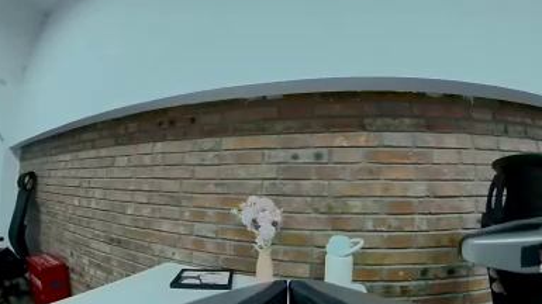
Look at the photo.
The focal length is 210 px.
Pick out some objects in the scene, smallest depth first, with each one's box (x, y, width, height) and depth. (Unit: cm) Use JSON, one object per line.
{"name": "white kettle", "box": [324, 235, 41, 52], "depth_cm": 59.1}
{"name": "flower vase", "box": [256, 248, 17, 35], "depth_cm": 66.6}

